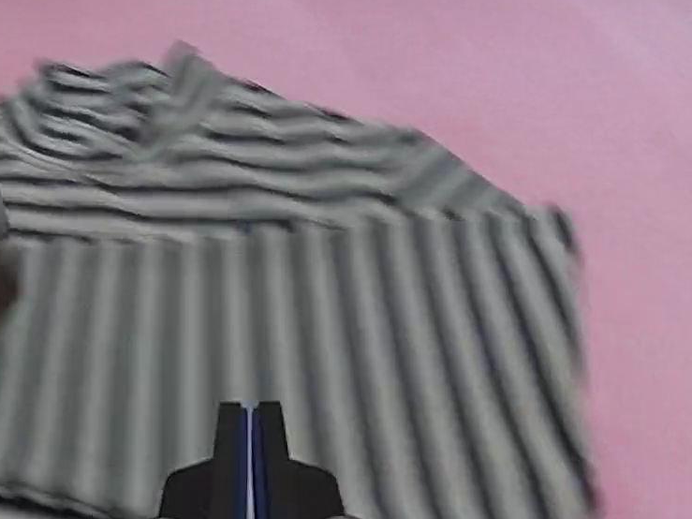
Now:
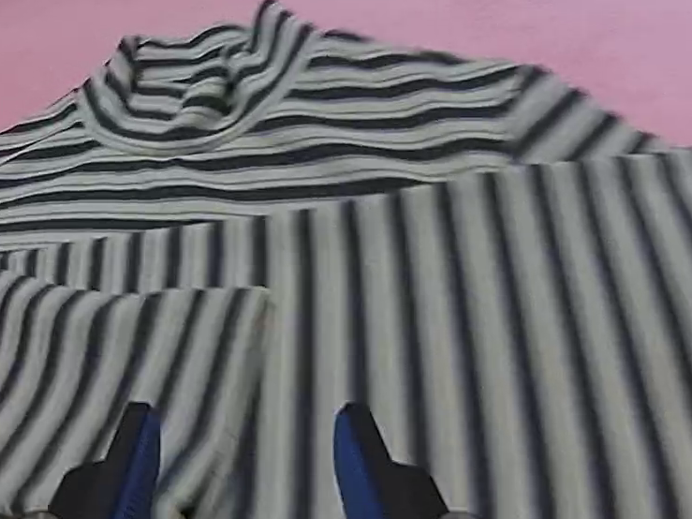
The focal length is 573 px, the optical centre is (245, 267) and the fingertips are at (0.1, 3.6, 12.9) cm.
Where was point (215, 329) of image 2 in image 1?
[133, 333]
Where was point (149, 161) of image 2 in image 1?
[67, 180]
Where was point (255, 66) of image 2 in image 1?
[171, 106]
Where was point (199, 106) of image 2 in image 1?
[116, 135]
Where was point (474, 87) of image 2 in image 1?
[364, 144]
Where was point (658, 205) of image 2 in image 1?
[520, 255]
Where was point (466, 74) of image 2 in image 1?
[358, 133]
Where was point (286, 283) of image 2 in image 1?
[198, 299]
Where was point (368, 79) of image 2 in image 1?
[272, 128]
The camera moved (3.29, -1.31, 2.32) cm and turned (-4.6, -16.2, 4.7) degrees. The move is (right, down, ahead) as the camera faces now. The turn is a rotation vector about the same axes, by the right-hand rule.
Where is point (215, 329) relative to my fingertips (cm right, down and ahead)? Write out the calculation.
In image 1: (133, 333)
Lens distortion: small
Without the rotation = (133, 333) rotated by (4.6, 16.2, -4.7) degrees = (300, 288)
Disparity in x = 300 - 215 = 85 px
Pixels from centre = 300 - 245 = 55 px
Depth = (focal length * move right - pixels from centre * move ahead) / disparity = (573 * 3.29 - 55 * 2.32) / 85 = (1885.17 - 127.6) / 85 = 1757.57 / 85 = 20.7 cm
Right of the camera = (x - centre x) * depth / focal length = (215 - 245) * 20.7 / 573 = -1.1 cm
Down from the camera = (y - centre y) * depth / focal length = (329 - 267) * 20.7 / 573 = 2.2 cm
From the fingertips = (right, down, depth) - fingertips = (-1.1, 2.2, 20.7) - (0.1, 3.6, 12.9) = (-1.2, -1.4, 7.8) cm
Is that point where the fingertips would close? no
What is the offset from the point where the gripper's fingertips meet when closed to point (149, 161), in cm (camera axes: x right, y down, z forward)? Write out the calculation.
In image 1: (67, 180)
Lens distortion: too large to triangulate
Depth: about 28.8 cm
Right of the camera = (x - centre x) * depth / focal length = (149 - 245) * 28.8 / 573 = -4.8 cm
Down from the camera = (y - centre y) * depth / focal length = (161 - 267) * 28.8 / 573 = -5.3 cm
From the fingertips = (right, down, depth) - fingertips = (-4.8, -5.3, 28.8) - (0.1, 3.6, 12.9) = (-4.9, -8.9, 15.9) cm
Is that point where the fingertips would close? no
